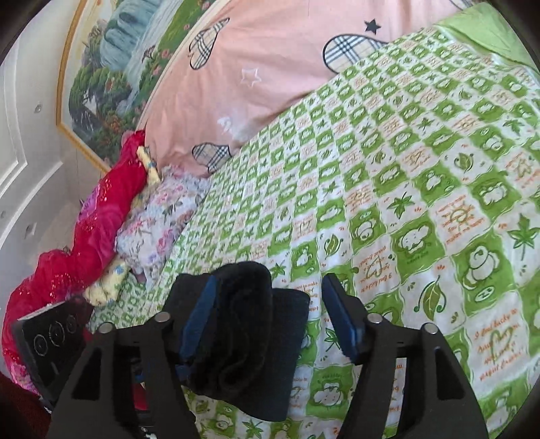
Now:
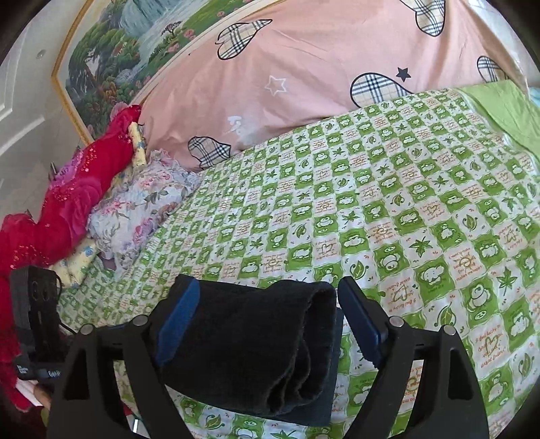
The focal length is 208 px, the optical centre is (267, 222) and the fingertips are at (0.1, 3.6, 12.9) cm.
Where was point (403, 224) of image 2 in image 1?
[383, 183]
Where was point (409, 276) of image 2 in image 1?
[385, 245]
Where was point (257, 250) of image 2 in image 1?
[249, 240]
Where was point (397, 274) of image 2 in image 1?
[371, 244]
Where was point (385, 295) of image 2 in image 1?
[358, 272]
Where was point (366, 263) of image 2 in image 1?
[340, 236]
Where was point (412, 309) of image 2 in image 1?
[387, 287]
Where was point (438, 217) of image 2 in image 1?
[423, 165]
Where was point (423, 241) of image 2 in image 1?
[404, 198]
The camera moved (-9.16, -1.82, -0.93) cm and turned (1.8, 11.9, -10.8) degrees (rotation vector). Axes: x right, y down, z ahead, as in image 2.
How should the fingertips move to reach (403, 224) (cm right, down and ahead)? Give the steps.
In image 1: (383, 183)
Lens distortion: too large to triangulate
Depth: about 23.0 cm
Right of the camera: about 17.8 cm
Down from the camera: about 0.2 cm
From the fingertips = (right, down, depth) - fingertips = (17.8, 0.2, 23.0) - (0.1, 3.6, 12.9) = (17.7, -3.4, 10.1) cm
If I closed now, would that point be between the fingertips? no
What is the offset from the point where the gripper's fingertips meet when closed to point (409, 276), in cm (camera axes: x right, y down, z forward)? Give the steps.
In image 1: (385, 245)
Lens distortion: too large to triangulate
Depth: about 17.8 cm
Right of the camera: about 15.1 cm
Down from the camera: about 5.7 cm
From the fingertips = (right, down, depth) - fingertips = (15.1, 5.7, 17.8) - (0.1, 3.6, 12.9) = (15.0, 2.1, 4.9) cm
If I closed now, would that point be between the fingertips? no
